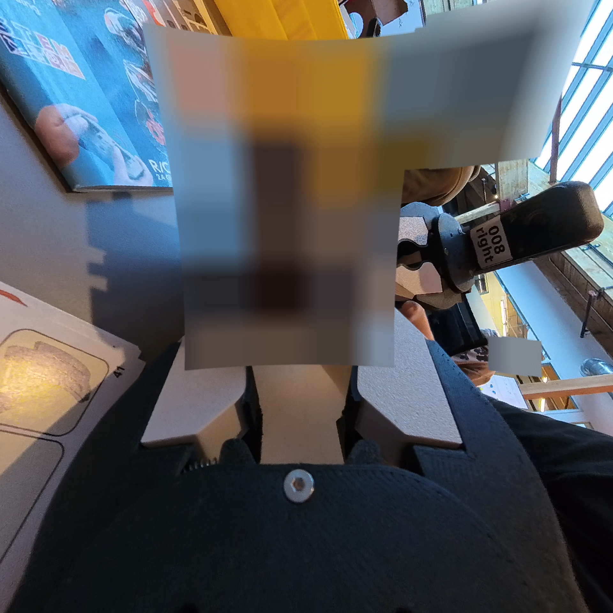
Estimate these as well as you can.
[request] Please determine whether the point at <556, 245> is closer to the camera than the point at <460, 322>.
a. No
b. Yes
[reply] b. Yes
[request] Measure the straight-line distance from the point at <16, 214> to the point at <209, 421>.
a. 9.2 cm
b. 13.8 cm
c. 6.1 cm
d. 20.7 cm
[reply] a. 9.2 cm
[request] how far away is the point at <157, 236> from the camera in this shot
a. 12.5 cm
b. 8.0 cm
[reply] a. 12.5 cm
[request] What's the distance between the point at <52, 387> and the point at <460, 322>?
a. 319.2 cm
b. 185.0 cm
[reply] b. 185.0 cm
